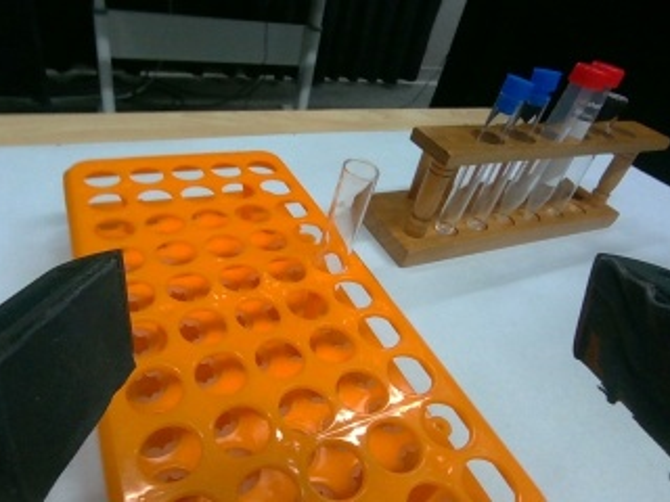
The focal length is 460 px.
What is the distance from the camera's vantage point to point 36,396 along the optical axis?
0.06m

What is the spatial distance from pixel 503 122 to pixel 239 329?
210 mm

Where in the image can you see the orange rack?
(222,314)

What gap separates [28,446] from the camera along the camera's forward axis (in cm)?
5.6

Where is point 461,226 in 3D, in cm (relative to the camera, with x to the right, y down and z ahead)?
(9.2, -1.8, 33.7)

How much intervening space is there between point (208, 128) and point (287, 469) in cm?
38.2

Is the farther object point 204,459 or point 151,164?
point 151,164

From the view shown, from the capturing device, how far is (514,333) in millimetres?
282

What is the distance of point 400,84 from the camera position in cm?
270.1

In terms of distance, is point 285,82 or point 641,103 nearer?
point 641,103

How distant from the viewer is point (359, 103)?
2.31m

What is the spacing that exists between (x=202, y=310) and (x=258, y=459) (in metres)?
0.06

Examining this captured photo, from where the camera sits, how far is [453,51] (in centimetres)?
150.9

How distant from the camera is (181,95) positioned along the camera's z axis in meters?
1.92

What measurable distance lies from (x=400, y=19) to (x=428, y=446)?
261.6cm

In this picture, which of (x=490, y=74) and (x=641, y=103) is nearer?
(x=641, y=103)

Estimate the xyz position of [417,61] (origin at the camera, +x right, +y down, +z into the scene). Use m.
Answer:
(0.472, -1.091, 2.643)

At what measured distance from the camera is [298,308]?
0.655 feet

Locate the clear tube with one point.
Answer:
(352, 199)
